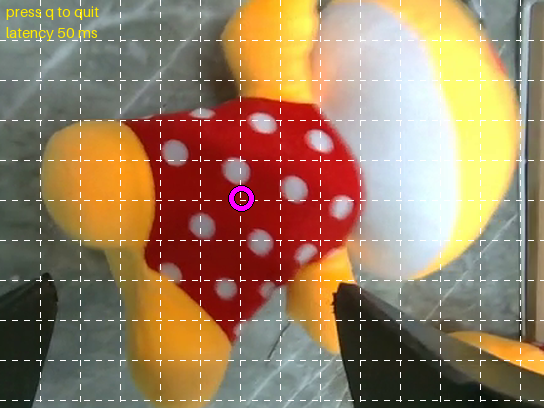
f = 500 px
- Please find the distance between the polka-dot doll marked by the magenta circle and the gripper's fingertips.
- 0.032 m
